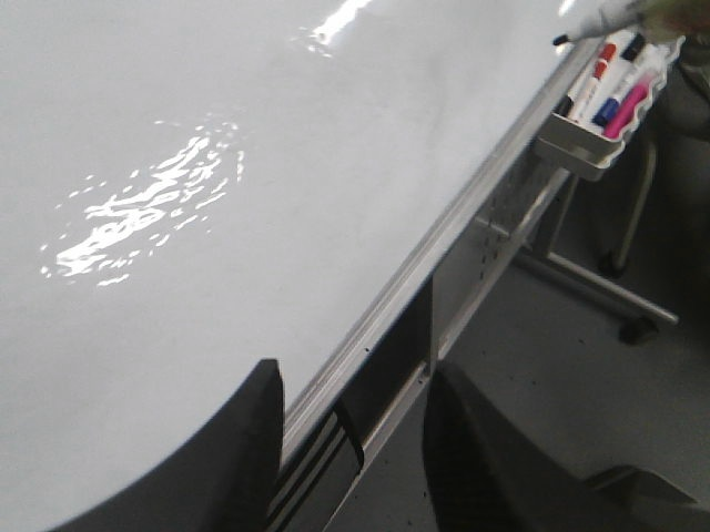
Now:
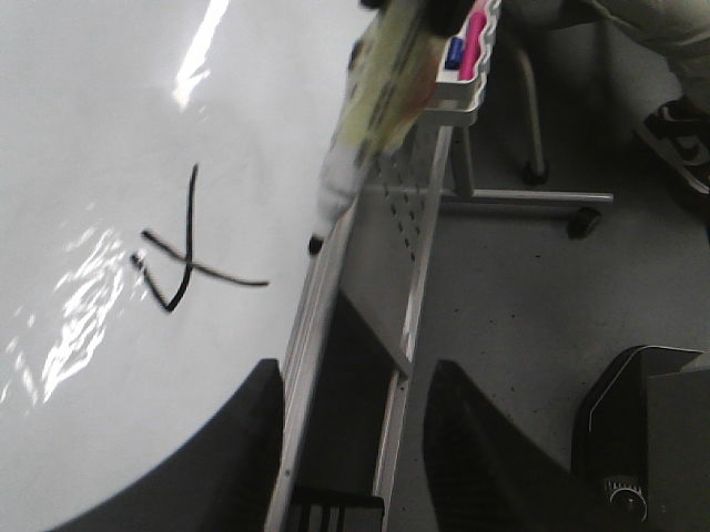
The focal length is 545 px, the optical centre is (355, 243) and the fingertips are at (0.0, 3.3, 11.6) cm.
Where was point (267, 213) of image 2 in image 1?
[428, 157]
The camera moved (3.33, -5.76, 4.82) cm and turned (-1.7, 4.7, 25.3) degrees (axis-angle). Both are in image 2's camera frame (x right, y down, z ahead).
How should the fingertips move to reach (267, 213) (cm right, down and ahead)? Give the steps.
Same point in image 1: (428, 157)
Lens distortion: small
Without the rotation = (428, 157) rotated by (1.7, -4.7, -25.3) degrees = (337, 128)
Parallax in y = 128 - 213 = -85 px
Pixels from centre = 128 - 243 = -115 px
Depth = (focal length * move down - pixels from centre * move ahead) / parallax = (545 * (-5.76) - (-115) * 4.82) / (-85) = (-3139.2 - (-554.3)) / (-85) = -2584.9 / (-85) = 30.4 cm
Right of the camera = (x - centre x) * depth / focal length = (267 - 355) * 30.4 / 545 = -4.9 cm
Down from the camera = (y - centre y) * depth / focal length = (213 - 243) * 30.4 / 545 = -1.7 cm
From the fingertips = (right, down, depth) - fingertips = (-4.9, -1.7, 30.4) - (0.0, 3.3, 11.6) = (-4.9, -5.0, 18.8) cm
Would the fingertips close on that exact spot? no
